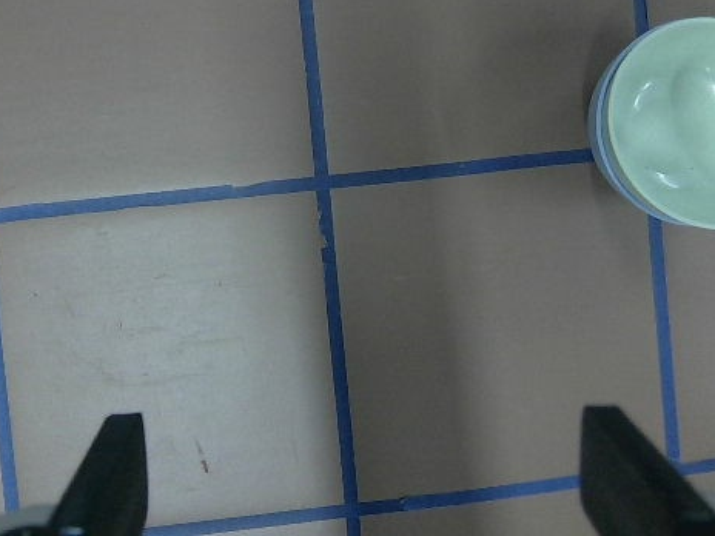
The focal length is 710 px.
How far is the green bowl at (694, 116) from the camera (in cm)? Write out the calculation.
Real size ≈ 13.4 cm
Edges: (694, 19), (694, 225)
Size in pixels = 225 - 19 = 206 px
Distance from the camera = focal length × real size / size in pixels = 710 × 13.4 / 206 = 46.2 cm
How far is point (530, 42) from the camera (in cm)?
51.3
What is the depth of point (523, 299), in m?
0.519
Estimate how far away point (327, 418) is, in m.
0.514
